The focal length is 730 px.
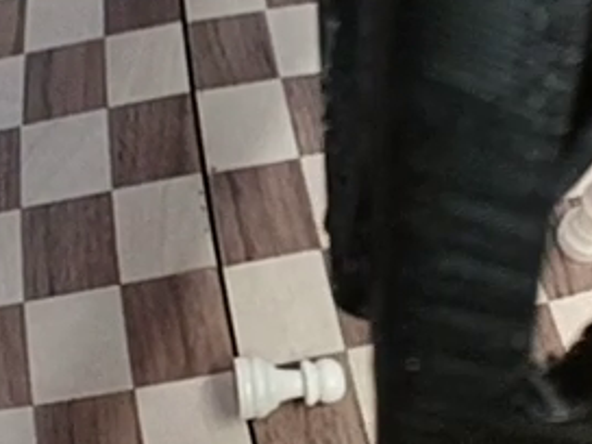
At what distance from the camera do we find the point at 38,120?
230 millimetres

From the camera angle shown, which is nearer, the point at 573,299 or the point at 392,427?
the point at 392,427

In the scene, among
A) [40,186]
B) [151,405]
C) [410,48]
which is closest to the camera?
[410,48]

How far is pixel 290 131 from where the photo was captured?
8.88 inches

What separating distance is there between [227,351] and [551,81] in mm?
169

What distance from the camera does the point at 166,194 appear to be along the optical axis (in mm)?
217

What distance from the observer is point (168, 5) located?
0.820 feet

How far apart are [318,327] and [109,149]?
3.39 inches

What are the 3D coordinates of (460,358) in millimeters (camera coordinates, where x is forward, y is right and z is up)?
(46, 10, -9)

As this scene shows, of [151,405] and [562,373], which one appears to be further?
[151,405]

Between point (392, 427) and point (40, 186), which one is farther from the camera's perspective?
point (40, 186)

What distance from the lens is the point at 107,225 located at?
213 mm

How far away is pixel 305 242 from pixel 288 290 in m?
0.015

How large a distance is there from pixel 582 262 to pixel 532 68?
0.603 feet

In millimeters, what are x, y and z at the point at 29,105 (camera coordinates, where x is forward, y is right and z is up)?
(233, -90, 37)

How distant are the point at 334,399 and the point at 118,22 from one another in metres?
0.150

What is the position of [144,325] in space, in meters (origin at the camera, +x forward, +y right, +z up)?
(0.199, -0.042, -0.029)

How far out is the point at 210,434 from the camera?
186 mm

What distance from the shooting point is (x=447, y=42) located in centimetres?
3.5

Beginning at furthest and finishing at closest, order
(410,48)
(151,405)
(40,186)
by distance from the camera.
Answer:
1. (40,186)
2. (151,405)
3. (410,48)

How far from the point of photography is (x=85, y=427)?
18.7 centimetres

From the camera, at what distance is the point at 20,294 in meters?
0.204
